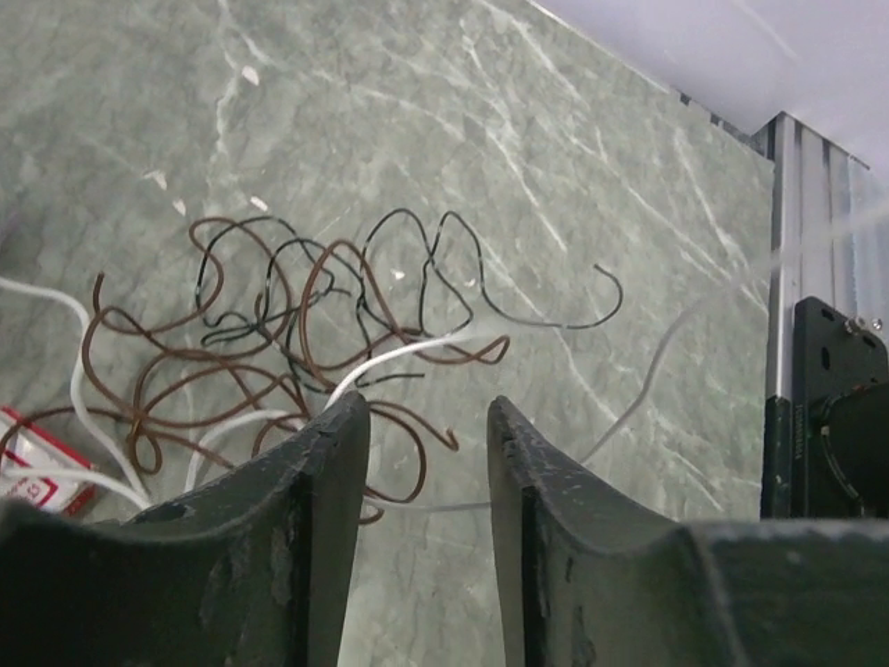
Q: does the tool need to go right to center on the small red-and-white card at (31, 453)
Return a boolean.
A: false
